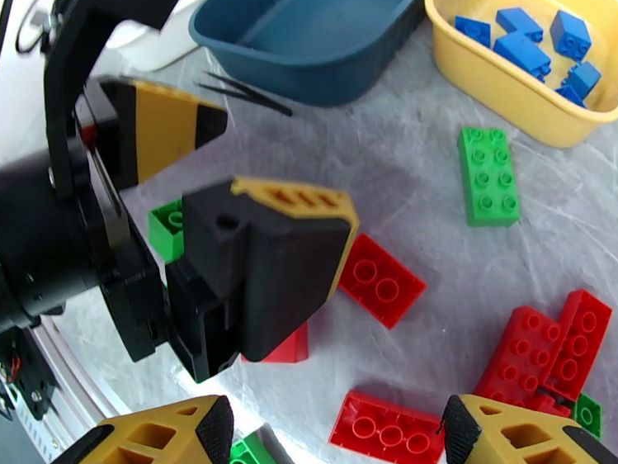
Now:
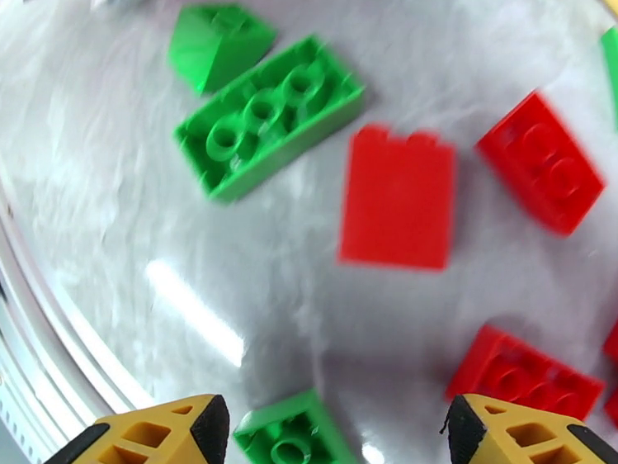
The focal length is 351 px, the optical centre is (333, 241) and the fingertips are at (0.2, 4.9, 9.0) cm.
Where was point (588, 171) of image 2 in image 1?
[411, 278]
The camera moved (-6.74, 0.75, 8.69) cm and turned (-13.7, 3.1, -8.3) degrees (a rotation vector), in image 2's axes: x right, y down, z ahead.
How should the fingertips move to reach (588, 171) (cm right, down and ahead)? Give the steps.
In image 1: (411, 278)
Lens distortion: too large to triangulate
Estimated depth ≈ 10.4 cm
Right of the camera ≈ 9.9 cm
Down from the camera ≈ -2.7 cm
Offset = (right, down, depth) - fingertips = (9.9, -2.7, 10.4) - (0.2, 4.9, 9.0) = (9.7, -7.6, 1.4) cm
Between the fingers? no
